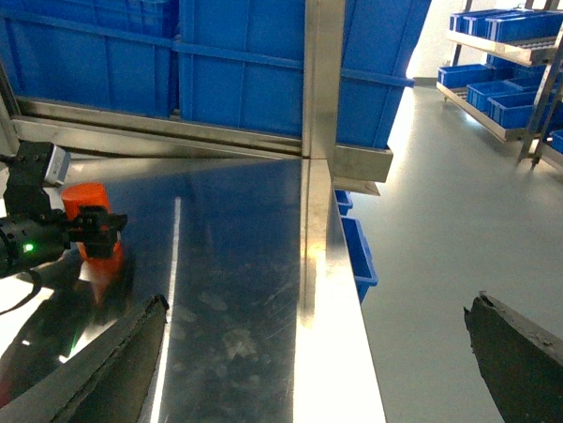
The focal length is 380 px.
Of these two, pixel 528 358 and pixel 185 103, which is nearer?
pixel 528 358

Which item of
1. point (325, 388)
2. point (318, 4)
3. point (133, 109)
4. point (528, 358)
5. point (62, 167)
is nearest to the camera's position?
point (528, 358)

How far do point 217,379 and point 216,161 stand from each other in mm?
496

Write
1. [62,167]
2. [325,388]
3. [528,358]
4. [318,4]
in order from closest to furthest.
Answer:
[528,358], [325,388], [62,167], [318,4]

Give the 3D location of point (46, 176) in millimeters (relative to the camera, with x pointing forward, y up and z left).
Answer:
(380, 35, 239)

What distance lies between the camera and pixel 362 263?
4.029 feet

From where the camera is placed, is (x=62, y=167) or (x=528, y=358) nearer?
(x=528, y=358)

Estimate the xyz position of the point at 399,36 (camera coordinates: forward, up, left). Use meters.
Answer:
(0.706, 0.326, -0.219)

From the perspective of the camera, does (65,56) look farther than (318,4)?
Yes

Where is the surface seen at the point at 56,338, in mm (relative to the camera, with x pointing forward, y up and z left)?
(348, -119, 211)

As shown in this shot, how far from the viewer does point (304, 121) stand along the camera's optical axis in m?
0.710

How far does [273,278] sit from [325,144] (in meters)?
0.375

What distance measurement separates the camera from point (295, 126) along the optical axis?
0.798 metres

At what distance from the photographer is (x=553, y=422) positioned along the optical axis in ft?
0.233

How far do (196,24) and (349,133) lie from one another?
14.52 inches

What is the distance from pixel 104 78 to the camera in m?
0.810

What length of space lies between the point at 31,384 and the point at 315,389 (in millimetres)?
234

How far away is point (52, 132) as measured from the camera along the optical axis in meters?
0.738

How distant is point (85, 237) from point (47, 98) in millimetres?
592

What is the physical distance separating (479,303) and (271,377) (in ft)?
0.837

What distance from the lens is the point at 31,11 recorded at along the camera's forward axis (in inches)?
29.41

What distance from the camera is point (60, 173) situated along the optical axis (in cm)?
40.1

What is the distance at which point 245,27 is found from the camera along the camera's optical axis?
708 millimetres
